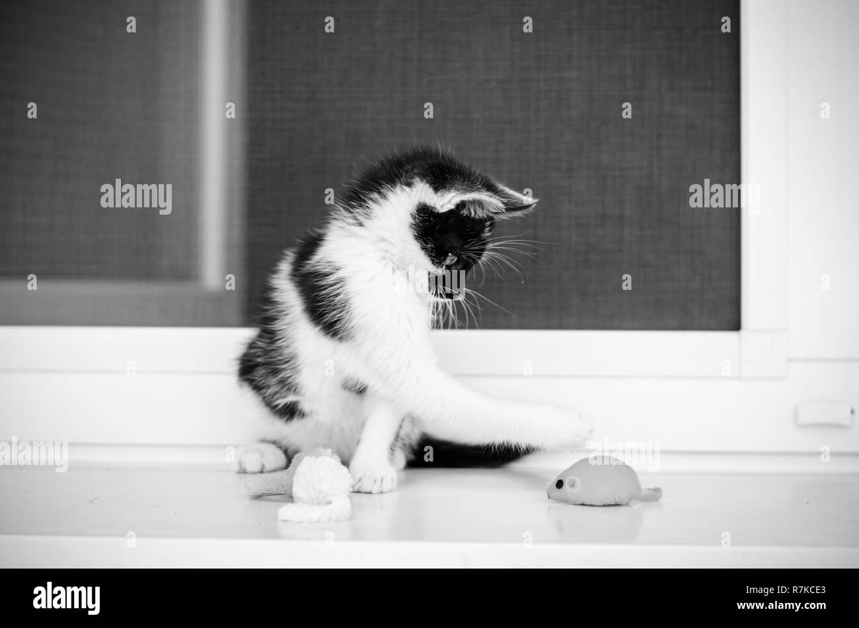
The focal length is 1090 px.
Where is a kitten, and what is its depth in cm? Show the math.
Location: (382, 329)
Opposite edges: (357, 490), (437, 148)
Size in pixels = sqrt((437 - 357)**2 + (490 - 148)**2) = 351 px
True size ~ 21.2 cm
Depth = focal length * true size / size in pixels = 1090 * 21.2 / 351 = 65.8 cm
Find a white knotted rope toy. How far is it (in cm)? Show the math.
Location: (308, 487)
Opposite edges: (244, 484), (351, 490)
Size in pixels = sqrt((351 - 244)**2 + (490 - 484)**2) = 107 px
True size ~ 5.8 cm
Depth = focal length * true size / size in pixels = 1090 * 5.8 / 107 = 59.1 cm
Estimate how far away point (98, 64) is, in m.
0.759
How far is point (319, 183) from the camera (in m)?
0.767
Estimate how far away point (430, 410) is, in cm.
63.6
